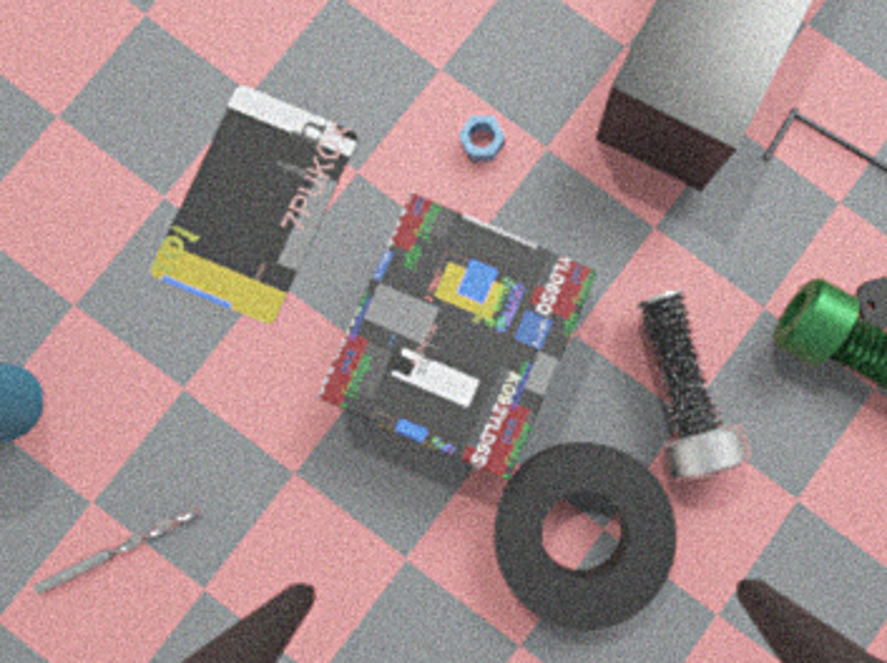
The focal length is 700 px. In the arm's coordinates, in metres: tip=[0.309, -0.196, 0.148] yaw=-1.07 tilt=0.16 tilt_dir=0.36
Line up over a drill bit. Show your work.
Drill bit: pixel (111, 553)
Spot straight below the gripper: (518, 518)
Gap right in the picture ≈ -0.155 m
Gap up in the picture ≈ -0.012 m
Picture right, in the arm's axes = (cos(yaw), sin(yaw)) = (cos(-1.07), sin(-1.07)) = (0.480, -0.877)
Picture up, in the arm's axes = (-sin(yaw), cos(yaw)) = (0.877, 0.480)
Move = gap right · picture right + gap up · picture up = -0.155 · (0.480, -0.877) + (-0.012) · (0.877, 0.480) = (-0.085, 0.130) m
Goal = tip + move = (0.309, -0.196) + (-0.085, 0.130) = (0.224, -0.066) m
Distance to move = √((-0.085)² + 0.130²) = 0.155 m
Lined up already (within 0.02 m)? 0.155 ≥ 0.02, so no
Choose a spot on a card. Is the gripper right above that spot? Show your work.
Card: pixel (255, 204)
Spot straight below the gripper: (518, 518)
Gap right in the picture ≈ -0.104 m
Gap up in the picture ≈ 0.124 m
Picture right, in the arm's axes = (cos(yaw), sin(yaw)) = (cos(-1.07), sin(-1.07)) = (0.480, -0.877)
Picture up, in the arm's axes = (-sin(yaw), cos(yaw)) = (0.877, 0.480)
Move = gap right · picture right + gap up · picture up = -0.104 · (0.480, -0.877) + 0.124 · (0.877, 0.480) = (0.059, 0.151) m
Goal = tip + move = (0.309, -0.196) + (0.059, 0.151) = (0.368, -0.045) m
Distance to move = √(0.059² + 0.151²) = 0.162 m
Lined up (within 0.02 m)? 0.162 ≥ 0.02, so no
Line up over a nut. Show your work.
Nut: pixel (476, 126)
Spot straight below the gripper: (518, 518)
Gap right in the picture ≈ -0.014 m
Gap up in the picture ≈ 0.155 m
Picture right, in the arm's axes = (cos(yaw), sin(yaw)) = (cos(-1.07), sin(-1.07)) = (0.480, -0.877)
Picture up, in the arm's axes = (-sin(yaw), cos(yaw)) = (0.877, 0.480)
Move = gap right · picture right + gap up · picture up = -0.014 · (0.480, -0.877) + 0.155 · (0.877, 0.480) = (0.129, 0.087) m
Goal = tip + move = (0.309, -0.196) + (0.129, 0.087) = (0.438, -0.109) m
Distance to move = √(0.129² + 0.087²) = 0.156 m
Lined up already (within 0.02 m)? 0.156 ≥ 0.02, so no
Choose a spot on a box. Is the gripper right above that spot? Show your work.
Box: pixel (458, 335)
Spot straight below the gripper: (518, 518)
Gap right in the picture ≈ -0.021 m
Gap up in the picture ≈ 0.066 m
Picture right, in the arm's axes = (cos(yaw), sin(yaw)) = (cos(-1.07), sin(-1.07)) = (0.480, -0.877)
Picture up, in the arm's axes = (-sin(yaw), cos(yaw)) = (0.877, 0.480)
Move = gap right · picture right + gap up · picture up = -0.021 · (0.480, -0.877) + 0.066 · (0.877, 0.480) = (0.048, 0.050) m
Goal = tip + move = (0.309, -0.196) + (0.048, 0.050) = (0.357, -0.146) m
Distance to move = √(0.048² + 0.050²) = 0.069 m
Lined up (within 0.02 m)? 0.069 ≥ 0.02, so no
